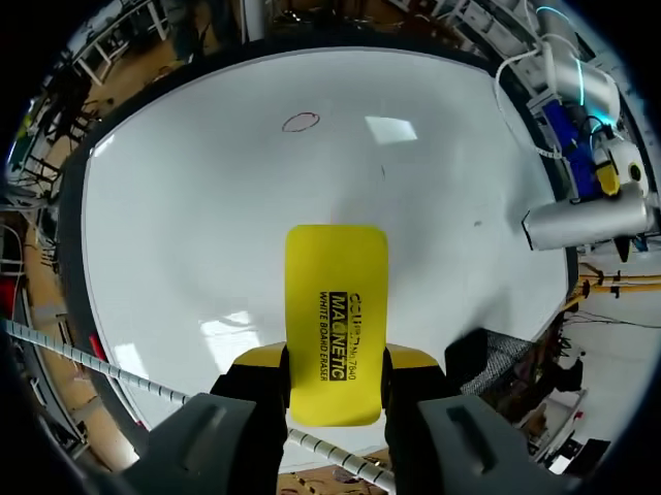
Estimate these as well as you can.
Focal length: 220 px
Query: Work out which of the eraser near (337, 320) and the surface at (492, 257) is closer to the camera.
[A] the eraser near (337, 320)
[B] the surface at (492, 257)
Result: A
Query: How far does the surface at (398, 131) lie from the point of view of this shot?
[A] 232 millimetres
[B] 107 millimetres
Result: A
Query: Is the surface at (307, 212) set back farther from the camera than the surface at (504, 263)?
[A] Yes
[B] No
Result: B
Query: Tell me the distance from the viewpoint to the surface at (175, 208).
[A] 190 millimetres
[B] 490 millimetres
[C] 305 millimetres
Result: A
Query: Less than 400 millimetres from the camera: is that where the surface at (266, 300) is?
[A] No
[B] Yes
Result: B
